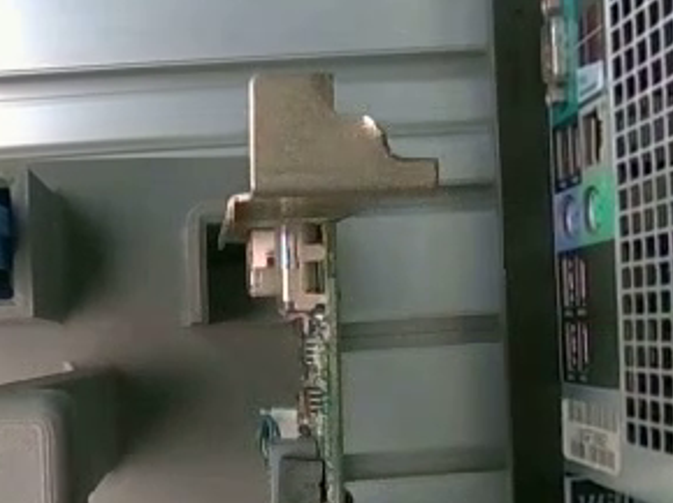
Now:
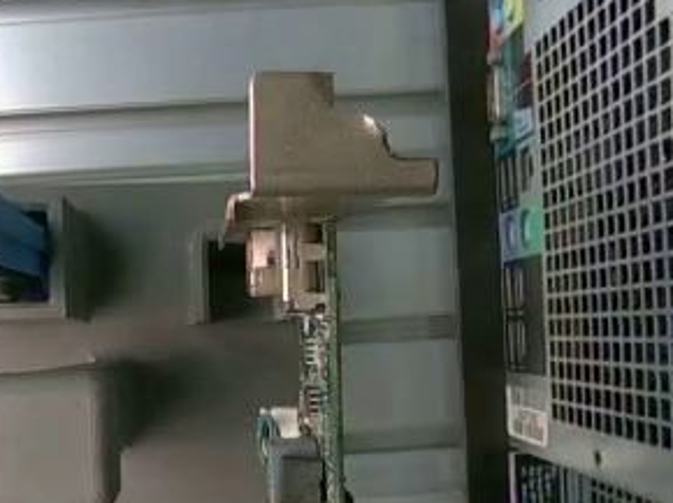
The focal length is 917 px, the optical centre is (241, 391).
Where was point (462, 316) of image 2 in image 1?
[509, 316]
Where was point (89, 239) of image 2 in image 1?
[65, 225]
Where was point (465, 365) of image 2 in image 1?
[512, 374]
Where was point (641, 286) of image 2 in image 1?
out of view
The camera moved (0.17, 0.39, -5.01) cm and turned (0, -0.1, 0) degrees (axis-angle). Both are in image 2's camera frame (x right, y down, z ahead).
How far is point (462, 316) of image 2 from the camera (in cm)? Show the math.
In image 1: (509, 316)
Lens distortion: small
Without the rotation = (509, 316) rotated by (0, 0.1, 0) degrees = (511, 316)
Parallax in x = 511 − 462 = 49 px
Pixels from centre = 511 − 241 = 270 px
Depth = (focal length × move right − pixels from centre × move ahead) / parallax = (917 × 0.17 − 270 × (-5.01)) / 49 = (155.89 − (-1352.7)) / 49 = 1508.59 / 49 = 30.8 cm
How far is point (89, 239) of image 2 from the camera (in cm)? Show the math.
In image 1: (65, 225)
Lens distortion: small
Without the rotation = (65, 225) rotated by (0, 0.1, 0) degrees = (67, 225)
Parallax in x = 67 − 89 = -22 px
Pixels from centre = 67 − 241 = -174 px
Depth = (focal length × move right − pixels from centre × move ahead) / parallax = (917 × 0.17 − (-174) × (-5.01)) / (-22) = (155.89 − 871.74) / (-22) = -715.85 / (-22) = 32.5 cm
